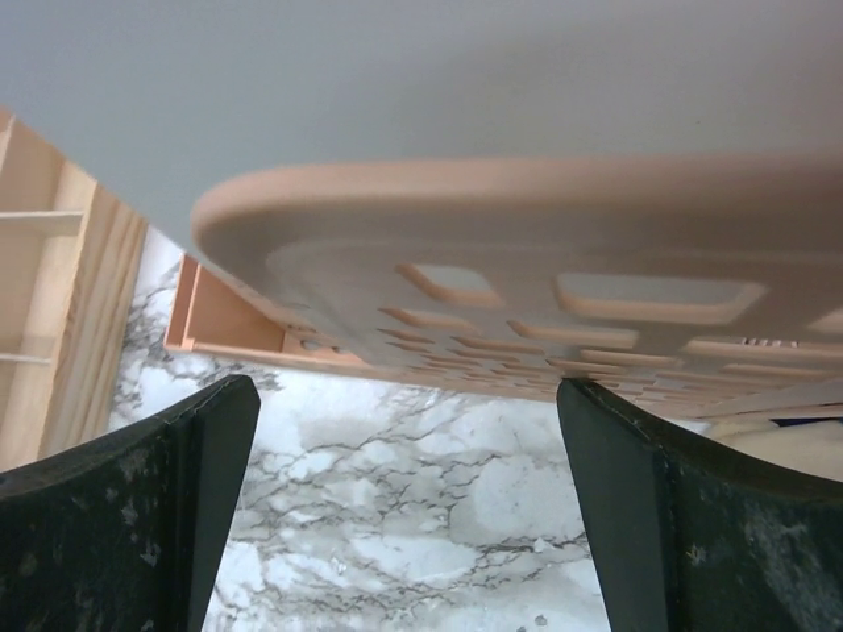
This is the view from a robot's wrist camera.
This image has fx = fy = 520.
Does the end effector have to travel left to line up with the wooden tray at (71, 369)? yes
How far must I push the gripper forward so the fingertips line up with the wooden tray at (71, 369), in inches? 5.0 in
